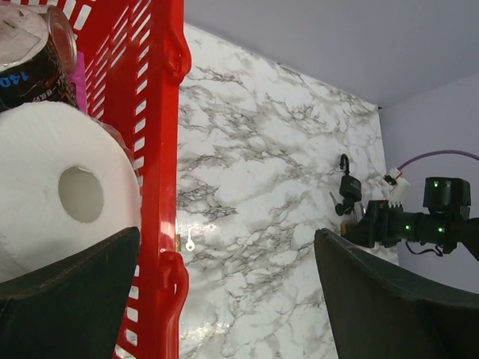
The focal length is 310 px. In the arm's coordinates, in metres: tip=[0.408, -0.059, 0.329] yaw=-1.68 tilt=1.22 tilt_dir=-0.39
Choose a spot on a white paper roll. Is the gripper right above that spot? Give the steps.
White paper roll: at (60, 191)
Where the gripper would land: (160, 244)
Gap right in the image ≈ -0.063 m
Gap up in the image ≈ 0.025 m
Image right, in the arm's axes = (cos(yaw), sin(yaw)) = (cos(-1.68), sin(-1.68)) = (-0.109, -0.994)
Image up, in the arm's axes = (-sin(yaw), cos(yaw)) = (0.994, -0.109)
Move = gap right × image right + gap up × image up = -0.063 × (-0.109, -0.994) + 0.025 × (0.994, -0.109) = (0.032, 0.060) m
New position = tip + move = (0.408, -0.059) + (0.032, 0.060) = (0.440, 0.001) m
Distance to move = √(0.032² + 0.060²) = 0.068 m
Lined up (within 0.02 m)? 0.068 ≥ 0.02, so no
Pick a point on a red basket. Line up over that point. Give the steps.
Red basket: at (131, 41)
Where the gripper would land: (160, 244)
Gap right in the image ≈ -0.018 m
Gap up in the image ≈ 0.187 m
Image right, in the arm's axes = (cos(yaw), sin(yaw)) = (cos(-1.68), sin(-1.68)) = (-0.109, -0.994)
Image up, in the arm's axes = (-sin(yaw), cos(yaw)) = (0.994, -0.109)
Move = gap right × image right + gap up × image up = -0.018 × (-0.109, -0.994) + 0.187 × (0.994, -0.109) = (0.188, -0.002) m
New position = tip + move = (0.408, -0.059) + (0.188, -0.002) = (0.596, -0.061) m
Distance to move = √(0.188² + (-0.002)²) = 0.188 m
Lined up already (within 0.02 m)? 0.188 ≥ 0.02, so no
